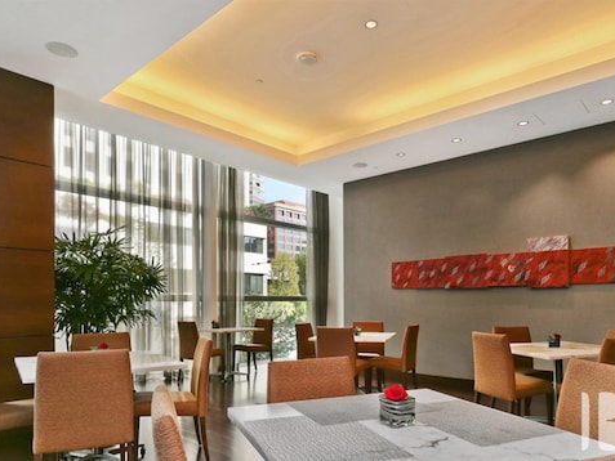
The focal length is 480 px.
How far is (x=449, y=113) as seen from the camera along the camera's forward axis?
19.2 ft

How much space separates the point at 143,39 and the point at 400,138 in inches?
140

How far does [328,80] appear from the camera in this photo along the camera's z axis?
5.64 metres

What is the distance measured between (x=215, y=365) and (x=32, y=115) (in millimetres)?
5285

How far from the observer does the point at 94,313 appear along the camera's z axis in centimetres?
522

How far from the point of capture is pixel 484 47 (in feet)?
16.3

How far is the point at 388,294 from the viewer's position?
804 centimetres

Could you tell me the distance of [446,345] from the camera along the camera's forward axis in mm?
7184

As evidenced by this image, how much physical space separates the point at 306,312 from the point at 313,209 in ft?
7.65

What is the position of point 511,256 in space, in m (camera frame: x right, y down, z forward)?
(2.76, 0.36, 6.64)

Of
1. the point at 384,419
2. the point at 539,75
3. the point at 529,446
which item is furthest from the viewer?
the point at 539,75

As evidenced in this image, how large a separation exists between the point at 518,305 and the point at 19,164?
6.11m

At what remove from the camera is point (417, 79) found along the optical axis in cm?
570

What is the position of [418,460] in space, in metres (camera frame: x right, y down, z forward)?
(0.31, 0.65, 1.38)

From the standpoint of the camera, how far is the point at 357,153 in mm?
7076

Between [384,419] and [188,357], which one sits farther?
[188,357]

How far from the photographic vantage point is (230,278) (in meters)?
8.87

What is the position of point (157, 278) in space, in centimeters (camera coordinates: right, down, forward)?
(-192, 62, 614)

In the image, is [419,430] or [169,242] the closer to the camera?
[419,430]

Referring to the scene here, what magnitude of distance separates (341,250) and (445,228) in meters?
3.84

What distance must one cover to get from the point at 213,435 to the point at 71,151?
4.71 m

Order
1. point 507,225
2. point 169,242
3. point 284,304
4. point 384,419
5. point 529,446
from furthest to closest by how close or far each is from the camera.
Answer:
point 284,304 > point 169,242 > point 507,225 > point 384,419 > point 529,446
